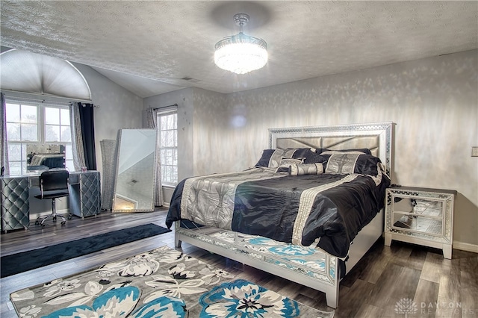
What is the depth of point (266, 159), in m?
4.410
